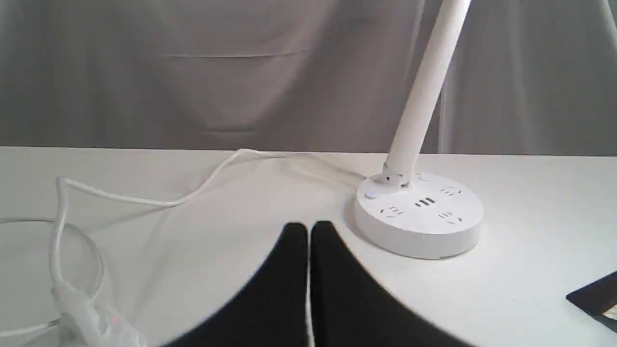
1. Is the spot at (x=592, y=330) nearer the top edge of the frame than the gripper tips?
No.
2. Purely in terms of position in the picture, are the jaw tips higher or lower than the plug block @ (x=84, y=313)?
Higher.
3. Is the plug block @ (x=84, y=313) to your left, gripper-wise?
Yes.
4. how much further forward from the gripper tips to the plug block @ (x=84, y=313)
147 millimetres.
